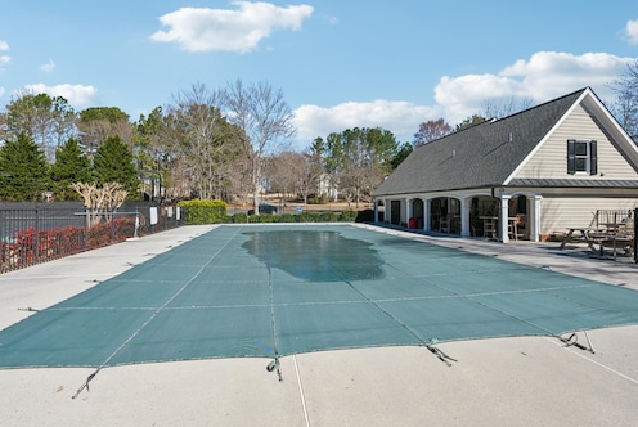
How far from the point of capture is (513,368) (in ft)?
13.1

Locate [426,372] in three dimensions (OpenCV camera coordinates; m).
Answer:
(1.03, 1.52, 3.89)

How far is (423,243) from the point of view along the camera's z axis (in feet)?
53.0

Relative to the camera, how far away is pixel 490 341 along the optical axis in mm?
4761

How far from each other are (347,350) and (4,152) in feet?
145

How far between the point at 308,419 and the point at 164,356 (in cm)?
191

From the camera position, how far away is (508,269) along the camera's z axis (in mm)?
9659

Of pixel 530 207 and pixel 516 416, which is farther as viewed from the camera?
pixel 530 207

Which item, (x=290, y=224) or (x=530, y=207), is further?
(x=290, y=224)

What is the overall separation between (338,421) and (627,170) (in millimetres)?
20366

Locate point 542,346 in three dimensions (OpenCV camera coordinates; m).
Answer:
(2.52, 1.50, 4.62)

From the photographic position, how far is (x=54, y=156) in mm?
44791

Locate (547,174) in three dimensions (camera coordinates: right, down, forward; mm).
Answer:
(9747, -1694, 17319)

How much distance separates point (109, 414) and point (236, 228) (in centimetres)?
2400

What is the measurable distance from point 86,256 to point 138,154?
36658 millimetres

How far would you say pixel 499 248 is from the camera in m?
14.3

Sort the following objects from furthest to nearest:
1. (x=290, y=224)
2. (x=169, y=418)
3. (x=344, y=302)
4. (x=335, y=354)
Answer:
(x=290, y=224) > (x=344, y=302) > (x=335, y=354) > (x=169, y=418)

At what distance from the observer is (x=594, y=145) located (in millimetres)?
17733

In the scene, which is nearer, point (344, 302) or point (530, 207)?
point (344, 302)

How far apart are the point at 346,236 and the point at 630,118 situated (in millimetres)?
20173

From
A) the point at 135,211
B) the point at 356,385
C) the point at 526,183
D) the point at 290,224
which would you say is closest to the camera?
the point at 356,385

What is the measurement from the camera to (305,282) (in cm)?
808

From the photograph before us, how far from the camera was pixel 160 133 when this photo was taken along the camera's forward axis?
144ft
